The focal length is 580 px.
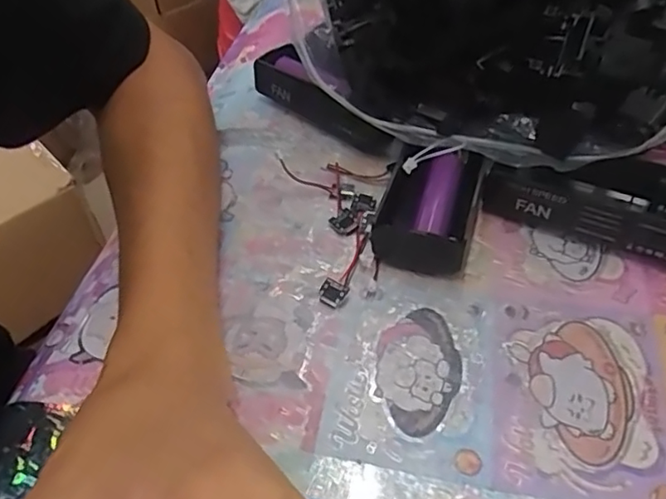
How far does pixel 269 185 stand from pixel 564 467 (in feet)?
0.669

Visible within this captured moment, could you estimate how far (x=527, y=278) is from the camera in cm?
28.3

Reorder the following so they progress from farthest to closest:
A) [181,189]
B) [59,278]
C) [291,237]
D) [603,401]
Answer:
[59,278] > [291,237] > [181,189] > [603,401]

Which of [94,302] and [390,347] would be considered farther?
[94,302]

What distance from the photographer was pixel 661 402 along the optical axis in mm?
238

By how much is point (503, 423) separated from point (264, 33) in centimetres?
38.6

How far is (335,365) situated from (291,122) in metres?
0.184

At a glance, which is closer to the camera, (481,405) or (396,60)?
(481,405)

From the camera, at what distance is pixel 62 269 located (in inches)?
35.77

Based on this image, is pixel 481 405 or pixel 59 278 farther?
pixel 59 278

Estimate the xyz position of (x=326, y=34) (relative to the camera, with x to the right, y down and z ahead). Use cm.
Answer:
(-0.4, -12.3, 33.3)

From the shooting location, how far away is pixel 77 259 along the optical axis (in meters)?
0.907

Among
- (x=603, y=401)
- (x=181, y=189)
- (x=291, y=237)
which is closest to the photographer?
(x=603, y=401)

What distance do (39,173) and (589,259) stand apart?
2.695 ft

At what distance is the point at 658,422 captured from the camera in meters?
0.232

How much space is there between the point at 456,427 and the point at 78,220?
818 millimetres

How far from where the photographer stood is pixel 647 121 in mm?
295

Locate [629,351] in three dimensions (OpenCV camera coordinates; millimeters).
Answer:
(125, 43, 255)

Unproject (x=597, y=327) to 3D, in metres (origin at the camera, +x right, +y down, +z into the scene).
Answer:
(0.116, 0.034, 0.263)

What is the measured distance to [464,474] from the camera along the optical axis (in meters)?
0.221

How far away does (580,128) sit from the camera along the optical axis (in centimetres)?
31.3

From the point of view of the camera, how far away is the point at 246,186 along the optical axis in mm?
337

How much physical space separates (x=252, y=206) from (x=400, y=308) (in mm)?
105
